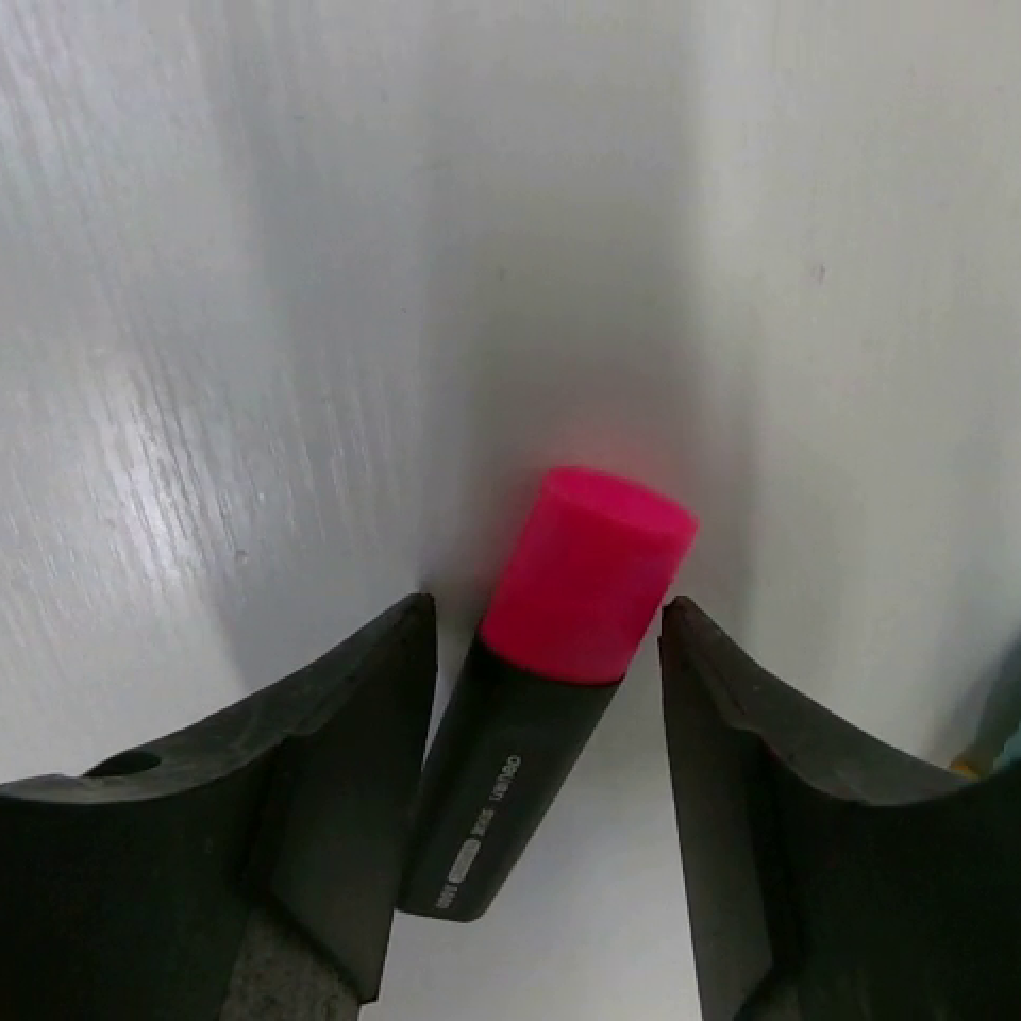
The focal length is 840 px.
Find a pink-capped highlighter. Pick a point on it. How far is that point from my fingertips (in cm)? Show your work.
Where the fingertips would meet: at (545, 611), depth ≈ 14.9 cm
Pink-capped highlighter: at (605, 543), depth ≈ 13.1 cm
Forward = object depth - fingertip depth = 13.1 - 14.9 = -1.8 cm
Right of the fingertips ≈ 1.0 cm
Down from the fingertips ≈ -1.3 cm
Distance = √(forward² + right² + down²) = √((-1.8)² + 1.0² + (-1.3)²) = 2.4 cm
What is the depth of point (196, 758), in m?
0.076
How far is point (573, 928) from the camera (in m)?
0.198
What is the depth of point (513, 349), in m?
0.128
